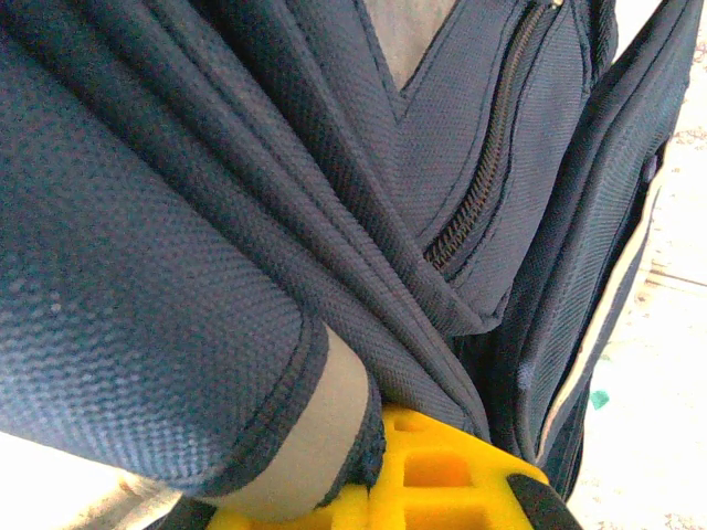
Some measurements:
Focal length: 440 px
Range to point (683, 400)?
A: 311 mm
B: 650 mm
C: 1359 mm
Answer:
B
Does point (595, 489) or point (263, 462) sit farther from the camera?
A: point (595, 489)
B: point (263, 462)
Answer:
A
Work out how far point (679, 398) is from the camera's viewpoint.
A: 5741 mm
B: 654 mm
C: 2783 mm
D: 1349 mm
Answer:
B
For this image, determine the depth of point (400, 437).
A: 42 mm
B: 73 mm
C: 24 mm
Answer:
B
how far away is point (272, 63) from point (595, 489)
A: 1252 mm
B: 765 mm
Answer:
B
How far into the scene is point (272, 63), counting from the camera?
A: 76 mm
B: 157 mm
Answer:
A
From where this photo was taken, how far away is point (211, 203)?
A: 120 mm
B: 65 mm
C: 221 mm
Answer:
B
